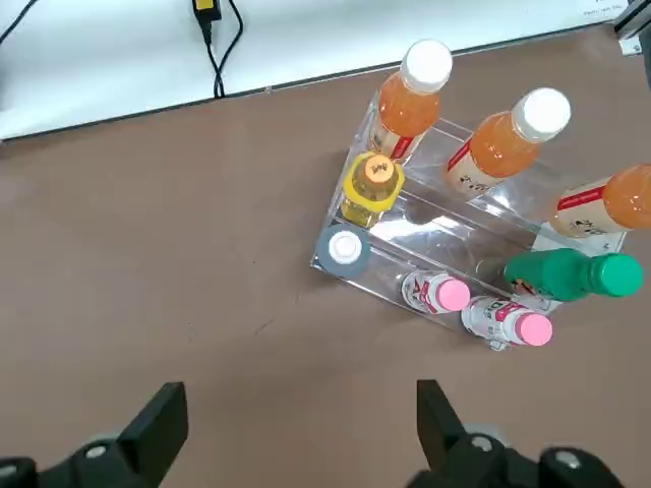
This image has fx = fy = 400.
**gripper pushed 20 inches where it points... still short of the green bottle seen at column 575, row 275?
Options: No | Yes**
No

